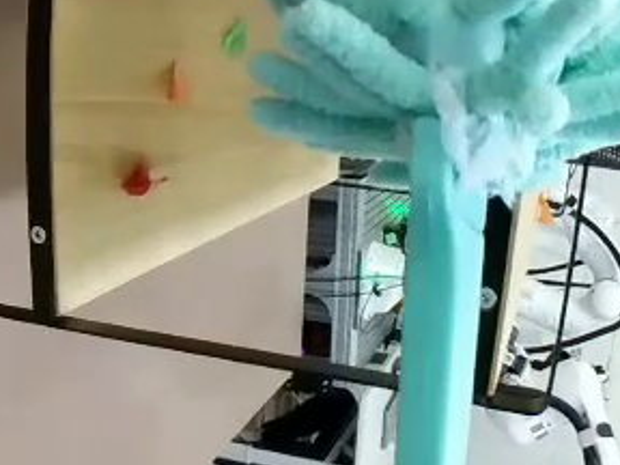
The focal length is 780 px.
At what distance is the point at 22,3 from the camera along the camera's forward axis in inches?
19.64

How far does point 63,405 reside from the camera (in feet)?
1.958

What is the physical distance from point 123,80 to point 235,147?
0.134 meters

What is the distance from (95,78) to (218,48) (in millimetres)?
120

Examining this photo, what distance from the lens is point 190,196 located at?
0.422 m

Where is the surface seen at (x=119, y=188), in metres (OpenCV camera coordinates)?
(-0.087, -0.021, 0.352)

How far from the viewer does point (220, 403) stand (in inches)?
35.97

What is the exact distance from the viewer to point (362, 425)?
87.05 inches

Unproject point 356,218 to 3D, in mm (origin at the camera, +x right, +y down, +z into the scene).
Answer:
(123, -39, 2096)

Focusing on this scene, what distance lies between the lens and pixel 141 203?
1.218ft

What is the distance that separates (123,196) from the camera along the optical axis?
1.174ft

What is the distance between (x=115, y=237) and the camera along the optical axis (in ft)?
1.159

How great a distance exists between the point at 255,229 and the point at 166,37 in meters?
0.586

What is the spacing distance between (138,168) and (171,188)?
0.037m

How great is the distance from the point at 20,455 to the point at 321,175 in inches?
12.89

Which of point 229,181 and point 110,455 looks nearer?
point 229,181

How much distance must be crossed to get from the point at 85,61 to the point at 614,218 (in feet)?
11.651

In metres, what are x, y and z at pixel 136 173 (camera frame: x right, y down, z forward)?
(-0.081, -0.029, 0.363)

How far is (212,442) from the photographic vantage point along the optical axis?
35.39 inches
